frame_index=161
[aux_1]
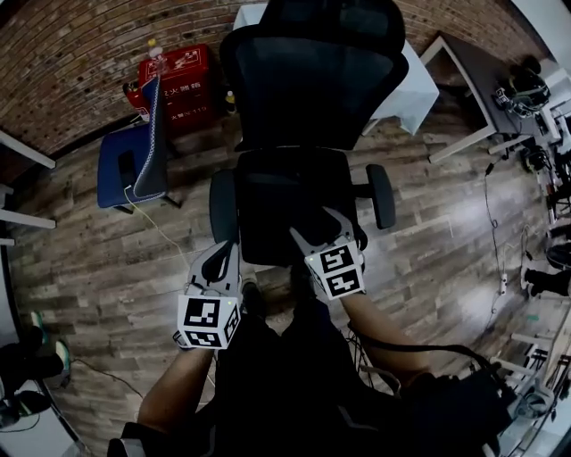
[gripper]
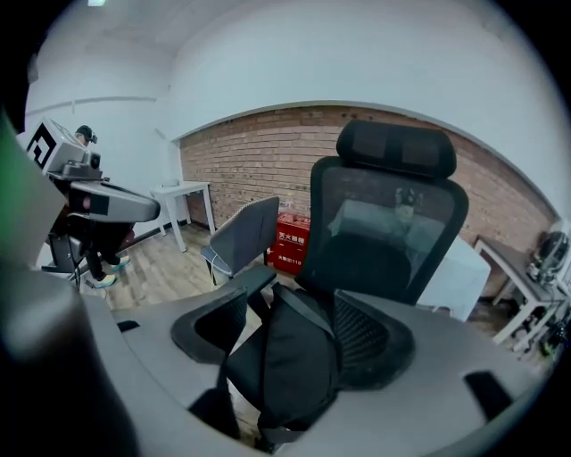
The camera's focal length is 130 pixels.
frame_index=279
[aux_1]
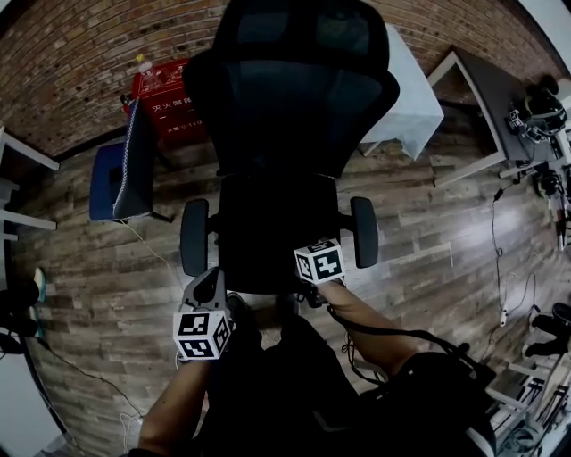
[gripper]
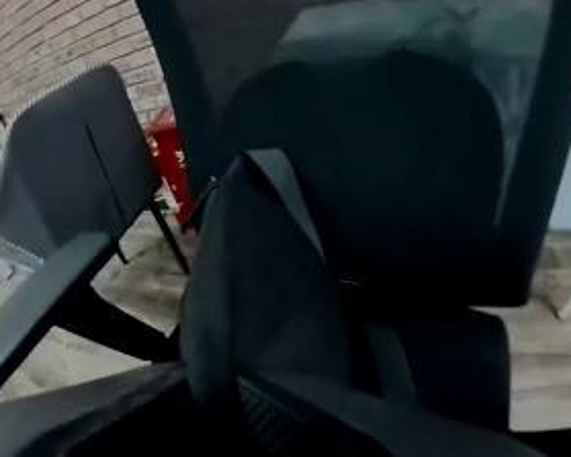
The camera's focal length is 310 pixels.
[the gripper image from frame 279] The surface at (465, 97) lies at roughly 10.2 inches from the camera.
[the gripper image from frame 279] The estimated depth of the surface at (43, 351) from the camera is 36.5 inches.
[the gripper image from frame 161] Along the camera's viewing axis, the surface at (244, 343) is 13.7 inches out.
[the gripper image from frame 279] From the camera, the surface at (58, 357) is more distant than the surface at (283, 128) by 22.4 inches.
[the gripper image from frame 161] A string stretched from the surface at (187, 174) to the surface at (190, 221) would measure 32.5 inches.
